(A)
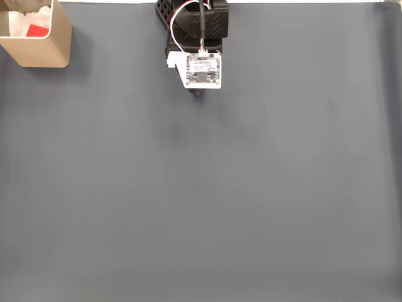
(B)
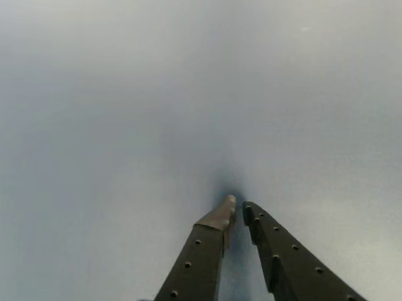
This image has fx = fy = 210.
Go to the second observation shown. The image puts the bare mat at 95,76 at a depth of 12.9 centimeters.
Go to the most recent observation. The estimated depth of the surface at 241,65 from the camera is 12.0 centimeters.
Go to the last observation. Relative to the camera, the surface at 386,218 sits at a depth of 11.0 centimeters.
